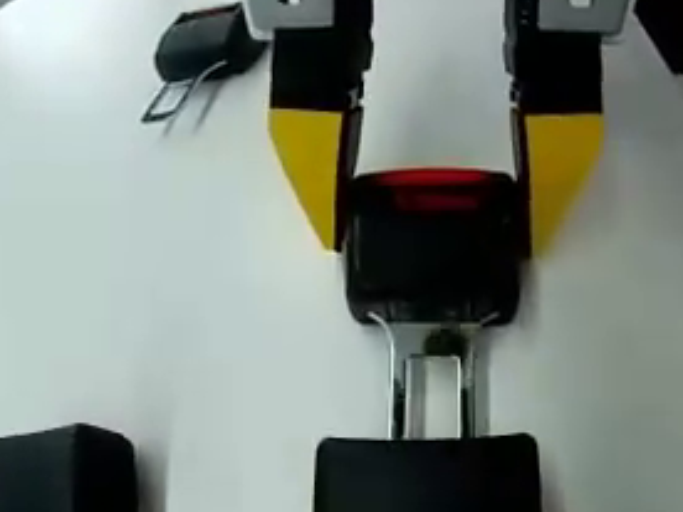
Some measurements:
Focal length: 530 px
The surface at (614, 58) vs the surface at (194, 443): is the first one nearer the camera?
no
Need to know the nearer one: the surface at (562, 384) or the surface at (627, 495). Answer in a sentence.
It looks like the surface at (627, 495) is nearer.
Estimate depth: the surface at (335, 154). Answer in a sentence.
The camera is 14.3cm from the surface at (335, 154).
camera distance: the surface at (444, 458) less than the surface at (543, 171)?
yes
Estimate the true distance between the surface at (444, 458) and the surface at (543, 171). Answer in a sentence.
That's roughly 8.0cm.
